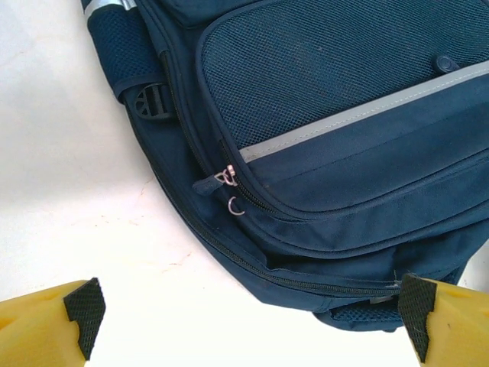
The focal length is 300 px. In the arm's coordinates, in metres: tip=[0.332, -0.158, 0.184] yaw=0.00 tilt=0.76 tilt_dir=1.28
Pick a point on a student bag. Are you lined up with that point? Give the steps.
Student bag: at (344, 115)
Spot straight below the gripper: (198, 278)
Offset right in the image ≈ 0.081 m
Offset up in the image ≈ 0.104 m
Image right, in the arm's axes = (cos(yaw), sin(yaw)) = (cos(0.00), sin(0.00)) = (1.000, 0.000)
Image up, in the arm's axes = (-sin(yaw), cos(yaw)) = (0.000, 1.000)
Move = offset right · image right + offset up · image up = 0.081 · (1.000, 0.000) + 0.104 · (0.000, 1.000) = (0.081, 0.104) m
Goal = tip + move = (0.332, -0.158) + (0.081, 0.104) = (0.413, -0.054) m
Distance to move = √(0.081² + 0.104²) = 0.132 m
Lined up (within 0.02 m)? 0.132 ≥ 0.02, so no
